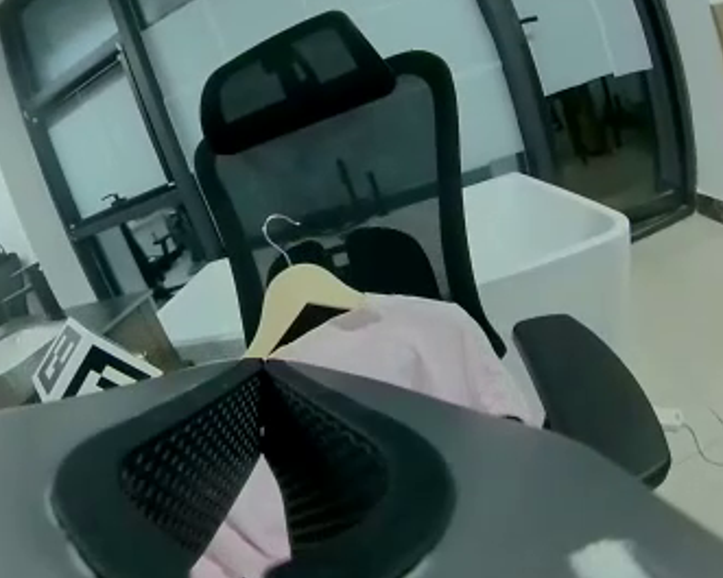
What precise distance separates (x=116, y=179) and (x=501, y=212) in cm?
185.4

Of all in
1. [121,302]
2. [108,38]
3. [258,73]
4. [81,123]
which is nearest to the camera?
[258,73]

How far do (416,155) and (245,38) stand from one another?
4.051 feet

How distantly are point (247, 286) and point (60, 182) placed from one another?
1852 mm

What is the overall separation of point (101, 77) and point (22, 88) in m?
0.721

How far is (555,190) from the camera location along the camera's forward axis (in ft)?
3.441

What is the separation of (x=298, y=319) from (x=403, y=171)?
0.310 m

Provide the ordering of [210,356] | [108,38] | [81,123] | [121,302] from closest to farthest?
[121,302] → [210,356] → [108,38] → [81,123]

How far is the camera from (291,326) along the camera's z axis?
0.365m

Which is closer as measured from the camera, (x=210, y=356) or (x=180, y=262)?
(x=210, y=356)

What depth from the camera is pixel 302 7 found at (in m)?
1.079

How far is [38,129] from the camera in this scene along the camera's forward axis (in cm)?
119.4

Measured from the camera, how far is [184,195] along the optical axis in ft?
4.640

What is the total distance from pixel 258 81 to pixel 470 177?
1.203 m

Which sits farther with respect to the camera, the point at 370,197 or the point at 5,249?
the point at 5,249

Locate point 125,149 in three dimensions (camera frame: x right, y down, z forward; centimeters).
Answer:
(-123.0, -70.5, 132.2)

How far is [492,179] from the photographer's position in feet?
4.508

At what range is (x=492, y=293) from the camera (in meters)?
0.772

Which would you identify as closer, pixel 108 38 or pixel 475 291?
pixel 475 291

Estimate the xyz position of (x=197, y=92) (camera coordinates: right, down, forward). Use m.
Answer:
(-0.754, -0.929, 1.238)

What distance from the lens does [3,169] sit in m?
1.032

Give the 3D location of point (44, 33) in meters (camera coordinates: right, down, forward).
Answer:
(-1.888, -1.509, 0.988)

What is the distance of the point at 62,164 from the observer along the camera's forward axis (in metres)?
1.354
